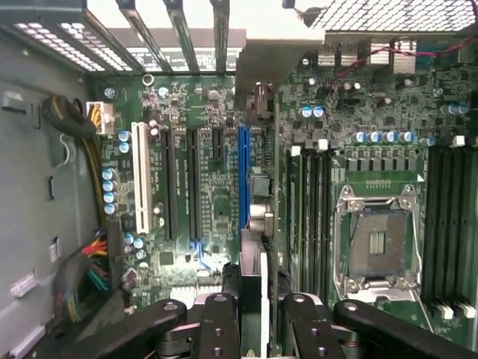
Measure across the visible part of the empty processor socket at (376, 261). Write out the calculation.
Physical span ≈ 8.7 cm
Edges: (376, 297), (377, 196)
Apparent span = √((377 - 376)² + (297 - 196)²) = 101 px
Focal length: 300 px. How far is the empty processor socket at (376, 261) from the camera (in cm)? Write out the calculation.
Distance from the camera = focal length · physical span / apparent span = 300 · 8.7 / 101 = 25.8 cm
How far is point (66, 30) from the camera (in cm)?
14.5
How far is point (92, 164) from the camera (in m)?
0.228
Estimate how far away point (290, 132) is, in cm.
24.2
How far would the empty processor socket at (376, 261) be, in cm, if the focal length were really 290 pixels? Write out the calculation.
Distance from the camera = focal length · physical span / apparent span = 290 · 8.7 / 101 = 25.0 cm
